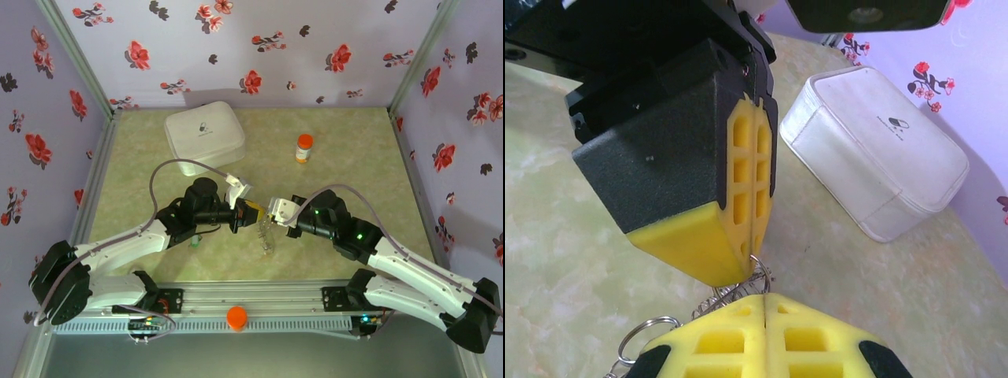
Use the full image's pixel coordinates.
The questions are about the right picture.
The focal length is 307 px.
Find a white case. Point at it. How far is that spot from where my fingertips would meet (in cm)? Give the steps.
Where the fingertips would meet: at (764, 309), depth ~ 9.3 cm
White case: at (882, 151), depth ~ 41.2 cm
Ahead = object depth - fingertip depth = 41.2 - 9.3 = 31.9 cm
Right of the fingertips ~ 16.6 cm
Down from the fingertips ~ -8.9 cm
Distance = sqrt(ahead**2 + right**2 + down**2) = sqrt(31.9**2 + 16.6**2 + (-8.9)**2) = 37.0 cm
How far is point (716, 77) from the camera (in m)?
0.083
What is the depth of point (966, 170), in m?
0.475
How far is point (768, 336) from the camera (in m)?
0.067
